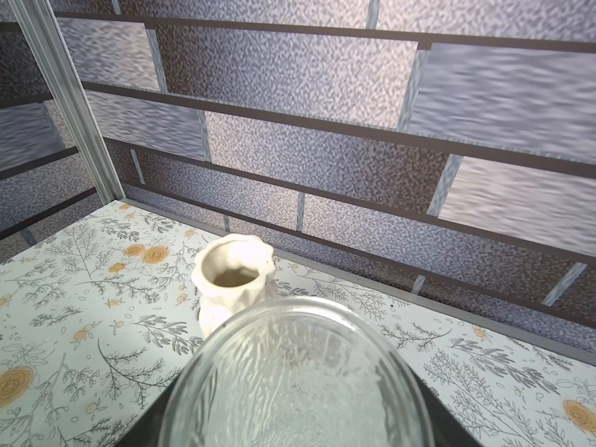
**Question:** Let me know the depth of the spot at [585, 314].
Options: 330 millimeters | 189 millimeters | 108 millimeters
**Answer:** 330 millimeters

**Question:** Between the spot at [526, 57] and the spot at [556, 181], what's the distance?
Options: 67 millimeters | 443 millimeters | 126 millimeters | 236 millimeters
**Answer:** 126 millimeters

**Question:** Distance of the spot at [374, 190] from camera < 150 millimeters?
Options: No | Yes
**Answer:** No

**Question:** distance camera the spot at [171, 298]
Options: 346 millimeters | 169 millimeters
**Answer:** 346 millimeters

